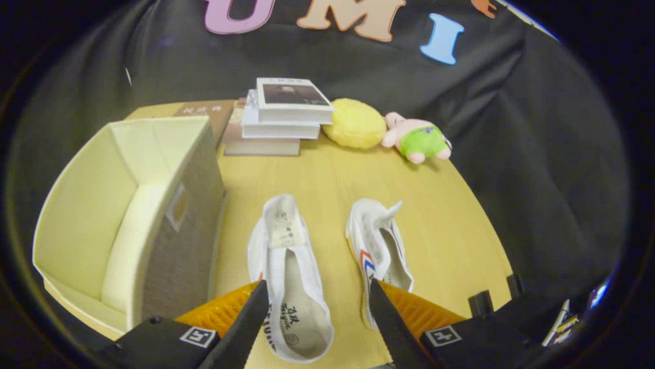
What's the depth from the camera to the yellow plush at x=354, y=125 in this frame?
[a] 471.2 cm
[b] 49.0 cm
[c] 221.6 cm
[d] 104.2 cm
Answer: b
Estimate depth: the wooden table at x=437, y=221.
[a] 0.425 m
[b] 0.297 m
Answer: a
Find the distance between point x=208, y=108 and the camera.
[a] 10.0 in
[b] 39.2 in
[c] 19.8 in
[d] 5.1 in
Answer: c
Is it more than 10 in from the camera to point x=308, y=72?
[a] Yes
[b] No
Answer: a
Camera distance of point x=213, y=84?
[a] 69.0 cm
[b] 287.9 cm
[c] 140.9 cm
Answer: a
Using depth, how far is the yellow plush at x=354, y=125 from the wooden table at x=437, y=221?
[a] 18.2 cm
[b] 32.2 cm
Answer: b
